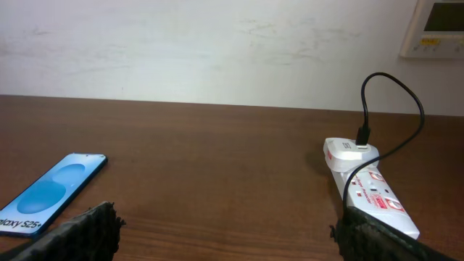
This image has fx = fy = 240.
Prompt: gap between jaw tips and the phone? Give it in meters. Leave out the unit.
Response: 0.333

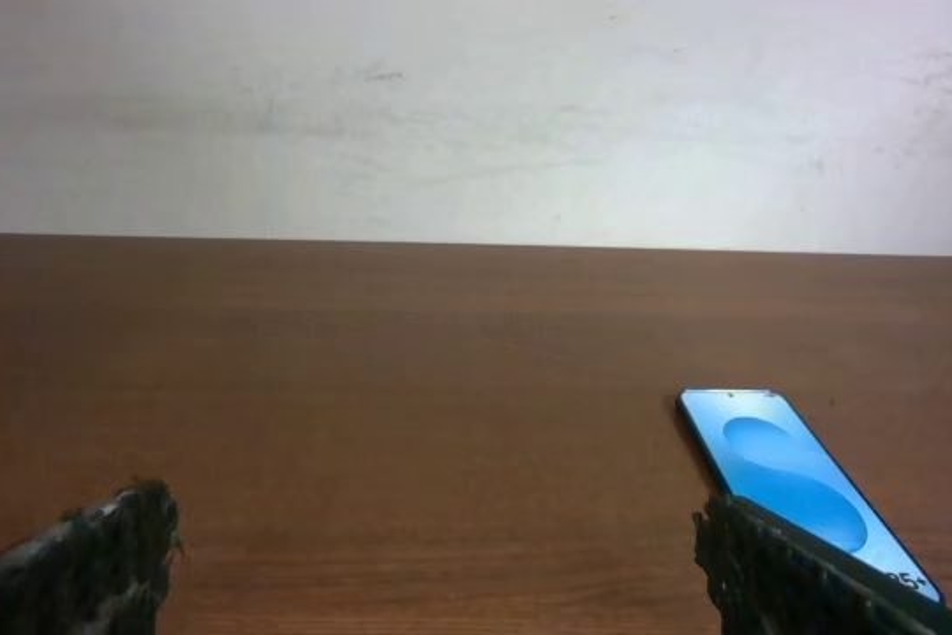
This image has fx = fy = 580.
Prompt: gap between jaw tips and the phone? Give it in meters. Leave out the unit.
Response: 0.315

